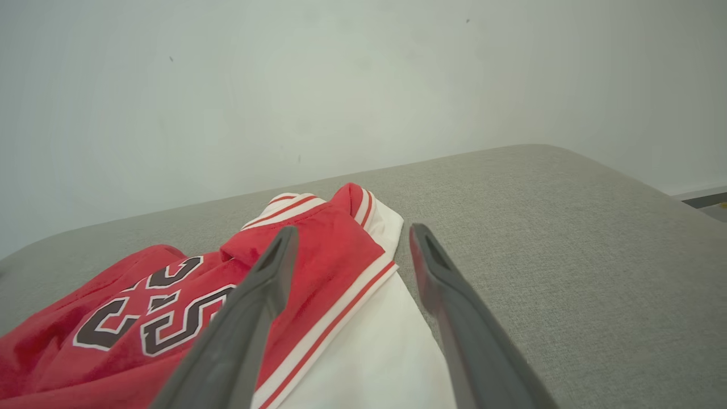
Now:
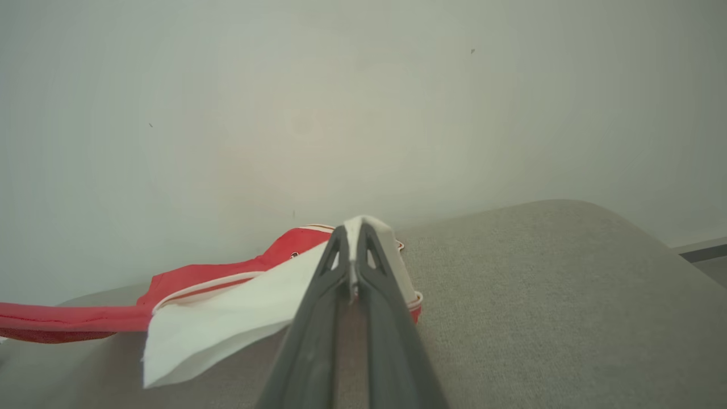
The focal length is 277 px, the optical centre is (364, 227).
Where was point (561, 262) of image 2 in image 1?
[529, 157]
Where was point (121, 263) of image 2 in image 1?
[111, 196]
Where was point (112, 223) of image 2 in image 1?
[106, 151]
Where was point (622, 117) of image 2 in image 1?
[573, 65]
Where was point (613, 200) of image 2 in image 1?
[565, 139]
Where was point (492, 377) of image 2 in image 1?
[488, 206]
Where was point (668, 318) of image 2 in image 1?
[606, 176]
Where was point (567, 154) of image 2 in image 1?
[531, 96]
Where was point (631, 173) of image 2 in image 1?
[579, 115]
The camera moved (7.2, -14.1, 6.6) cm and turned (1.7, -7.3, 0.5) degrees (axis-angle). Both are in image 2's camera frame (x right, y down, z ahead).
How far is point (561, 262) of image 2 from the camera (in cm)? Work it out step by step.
Same point in image 1: (529, 157)
Lens distortion: small
Without the rotation = (529, 157) rotated by (-1.7, 7.3, -0.5) degrees = (579, 158)
Disparity in y = 158 - 262 = -104 px
Pixels from centre = 158 - 227 = -69 px
Depth = (focal length * move down - pixels from centre * move ahead) / disparity = (277 * (-14.1) - (-69) * 6.6) / (-104) = (-3905.7 - (-455.4)) / (-104) = -3450.3 / (-104) = 33.2 cm
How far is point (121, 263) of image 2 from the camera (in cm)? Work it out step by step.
Same point in image 1: (111, 196)
Lens distortion: too large to triangulate
Depth by eye ≈ 67.7 cm
